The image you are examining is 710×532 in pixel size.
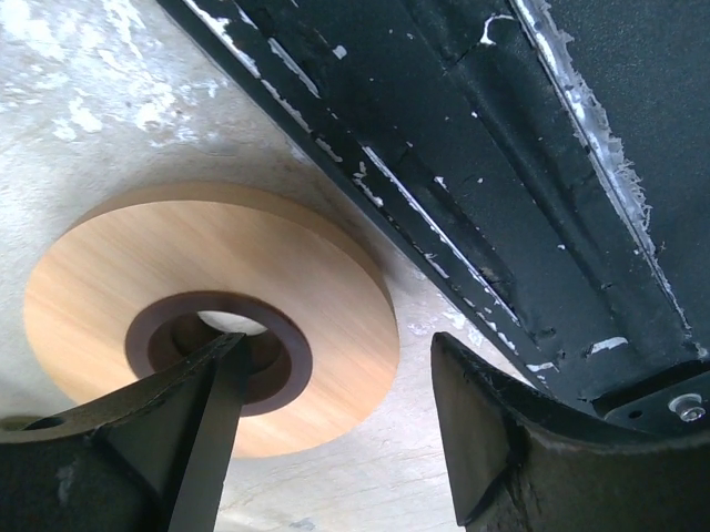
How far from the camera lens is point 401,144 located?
0.407 feet

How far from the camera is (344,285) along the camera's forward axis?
0.127 metres

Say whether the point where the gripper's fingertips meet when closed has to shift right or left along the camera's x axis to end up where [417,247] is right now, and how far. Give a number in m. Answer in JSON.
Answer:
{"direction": "right", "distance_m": 0.028}

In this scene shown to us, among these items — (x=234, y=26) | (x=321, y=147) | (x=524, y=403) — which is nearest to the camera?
(x=524, y=403)

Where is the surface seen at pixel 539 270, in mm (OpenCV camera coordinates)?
(64, 0, 154)

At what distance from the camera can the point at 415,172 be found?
130mm

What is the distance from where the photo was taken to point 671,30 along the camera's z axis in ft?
0.343

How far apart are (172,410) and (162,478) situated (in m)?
0.012

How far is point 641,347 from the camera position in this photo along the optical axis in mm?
180

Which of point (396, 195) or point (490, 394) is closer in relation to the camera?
point (490, 394)

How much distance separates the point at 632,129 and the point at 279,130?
100mm

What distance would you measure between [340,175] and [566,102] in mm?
66

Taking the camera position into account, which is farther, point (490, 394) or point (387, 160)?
point (387, 160)

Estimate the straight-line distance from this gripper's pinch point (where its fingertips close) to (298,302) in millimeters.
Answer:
26

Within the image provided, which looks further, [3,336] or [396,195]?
[3,336]

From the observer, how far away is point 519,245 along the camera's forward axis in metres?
0.147

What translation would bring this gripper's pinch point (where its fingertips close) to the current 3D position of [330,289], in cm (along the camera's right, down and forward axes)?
(-0.1, -1.9, -2.0)

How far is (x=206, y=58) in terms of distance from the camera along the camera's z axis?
0.112m

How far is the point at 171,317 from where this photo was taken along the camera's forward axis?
13.1cm

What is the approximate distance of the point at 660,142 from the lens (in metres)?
0.122

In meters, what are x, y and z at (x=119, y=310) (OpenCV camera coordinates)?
(-0.072, 0.012, 0.129)

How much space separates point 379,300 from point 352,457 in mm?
137

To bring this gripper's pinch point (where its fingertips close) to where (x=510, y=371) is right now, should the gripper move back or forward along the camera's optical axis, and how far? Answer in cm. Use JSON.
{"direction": "forward", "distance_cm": 4.5}

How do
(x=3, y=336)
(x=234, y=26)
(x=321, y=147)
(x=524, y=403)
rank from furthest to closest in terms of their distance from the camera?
(x=3, y=336) > (x=321, y=147) > (x=234, y=26) > (x=524, y=403)

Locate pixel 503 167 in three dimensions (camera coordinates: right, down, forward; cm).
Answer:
(4.3, -3.1, 12.9)

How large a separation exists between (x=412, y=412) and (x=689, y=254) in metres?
0.132

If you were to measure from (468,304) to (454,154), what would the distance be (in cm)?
6.2
